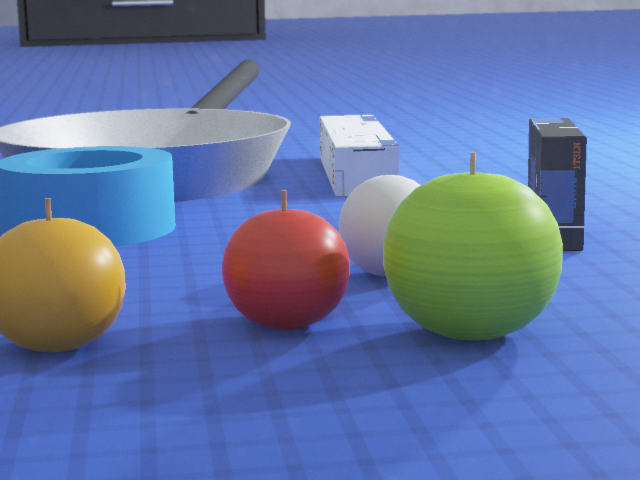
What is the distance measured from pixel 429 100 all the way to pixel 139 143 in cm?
52.9

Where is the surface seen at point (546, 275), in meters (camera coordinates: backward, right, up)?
(-0.538, 0.100, -0.016)

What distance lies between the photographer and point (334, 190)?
0.920m

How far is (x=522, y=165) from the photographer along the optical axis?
1.031 meters

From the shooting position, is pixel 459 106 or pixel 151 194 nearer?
pixel 151 194

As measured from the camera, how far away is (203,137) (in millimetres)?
1079

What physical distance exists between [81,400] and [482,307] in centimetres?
17.5

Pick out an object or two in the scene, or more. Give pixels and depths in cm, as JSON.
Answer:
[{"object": "pan", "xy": [173, 128], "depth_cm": 108.9}]

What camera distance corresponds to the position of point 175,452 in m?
0.442

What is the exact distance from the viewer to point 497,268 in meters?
0.524

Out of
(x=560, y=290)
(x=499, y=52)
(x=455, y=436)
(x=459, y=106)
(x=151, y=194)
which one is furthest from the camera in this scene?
(x=499, y=52)

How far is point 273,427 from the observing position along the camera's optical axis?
1.522 feet

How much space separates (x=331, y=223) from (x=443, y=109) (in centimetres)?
63.2

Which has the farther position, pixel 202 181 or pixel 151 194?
pixel 202 181

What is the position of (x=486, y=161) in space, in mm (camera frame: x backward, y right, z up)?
(-1055, 144, 68)

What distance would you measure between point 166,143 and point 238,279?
1.768 ft

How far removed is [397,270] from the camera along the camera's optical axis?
546mm

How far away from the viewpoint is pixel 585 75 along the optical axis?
70.25 inches
